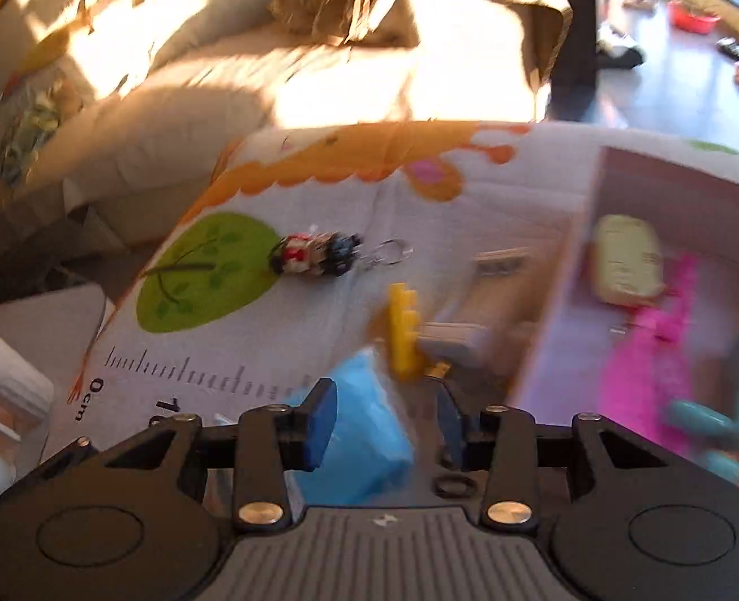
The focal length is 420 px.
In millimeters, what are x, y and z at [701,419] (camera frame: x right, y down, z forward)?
(164, 61, 155)

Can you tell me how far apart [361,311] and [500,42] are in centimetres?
70.6

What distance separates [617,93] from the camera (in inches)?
48.36

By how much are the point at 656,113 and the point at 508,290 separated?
1449mm

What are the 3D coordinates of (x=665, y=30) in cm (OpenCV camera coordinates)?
(162.0, -148.0, 152.8)

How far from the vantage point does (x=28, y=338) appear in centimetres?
58.2

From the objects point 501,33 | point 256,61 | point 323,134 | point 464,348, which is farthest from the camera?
point 256,61

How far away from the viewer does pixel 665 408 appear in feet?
0.546

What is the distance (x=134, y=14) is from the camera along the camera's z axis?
114.9 centimetres

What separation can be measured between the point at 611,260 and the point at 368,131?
287 mm

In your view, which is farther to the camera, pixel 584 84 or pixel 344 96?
pixel 584 84

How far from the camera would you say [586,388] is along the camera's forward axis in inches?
8.02

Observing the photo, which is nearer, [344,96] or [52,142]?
[344,96]

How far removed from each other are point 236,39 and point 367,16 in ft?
2.115

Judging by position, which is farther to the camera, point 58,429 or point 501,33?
point 501,33

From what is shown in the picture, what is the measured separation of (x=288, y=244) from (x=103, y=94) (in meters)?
1.755

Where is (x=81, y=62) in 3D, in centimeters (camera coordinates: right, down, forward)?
(-126.4, -101.0, 128.7)

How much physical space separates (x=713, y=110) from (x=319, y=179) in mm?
1636

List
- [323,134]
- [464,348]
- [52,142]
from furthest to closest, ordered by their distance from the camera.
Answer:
[52,142] → [323,134] → [464,348]

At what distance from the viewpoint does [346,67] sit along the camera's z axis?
768mm

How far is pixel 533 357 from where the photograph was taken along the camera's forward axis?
0.540 ft

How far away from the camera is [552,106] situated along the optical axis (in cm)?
119.6

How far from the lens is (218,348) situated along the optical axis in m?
0.295
